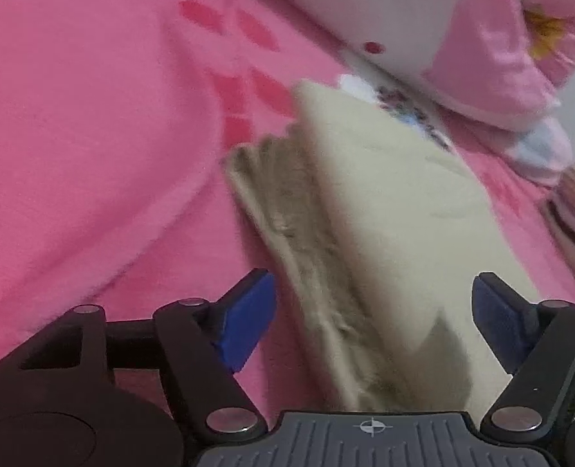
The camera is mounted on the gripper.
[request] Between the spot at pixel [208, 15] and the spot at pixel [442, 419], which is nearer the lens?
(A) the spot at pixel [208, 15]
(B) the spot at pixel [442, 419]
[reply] B
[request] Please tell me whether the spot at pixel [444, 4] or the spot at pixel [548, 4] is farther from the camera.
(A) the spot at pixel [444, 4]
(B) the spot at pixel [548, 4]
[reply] B
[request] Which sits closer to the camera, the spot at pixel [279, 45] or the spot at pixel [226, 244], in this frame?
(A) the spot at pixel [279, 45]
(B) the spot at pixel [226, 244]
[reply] B
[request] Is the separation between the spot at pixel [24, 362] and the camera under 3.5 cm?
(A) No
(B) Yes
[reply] A
